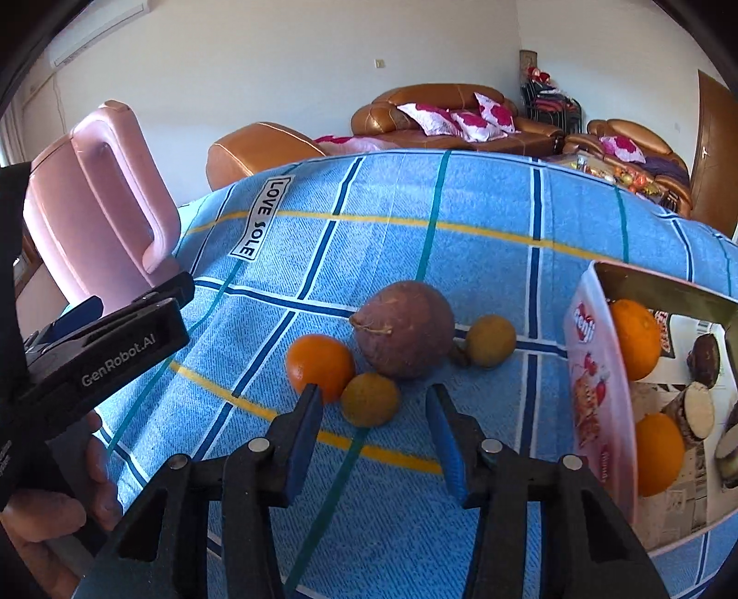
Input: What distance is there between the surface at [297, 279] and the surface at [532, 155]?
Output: 2.679 meters.
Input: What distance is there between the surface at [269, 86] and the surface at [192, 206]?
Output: 1.911 meters.
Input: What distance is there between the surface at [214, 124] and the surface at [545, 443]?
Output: 2.237 meters.
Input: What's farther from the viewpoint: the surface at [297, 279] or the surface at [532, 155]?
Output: The surface at [532, 155].
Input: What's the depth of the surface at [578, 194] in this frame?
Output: 0.164 meters.
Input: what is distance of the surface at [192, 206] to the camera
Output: 0.335 meters.
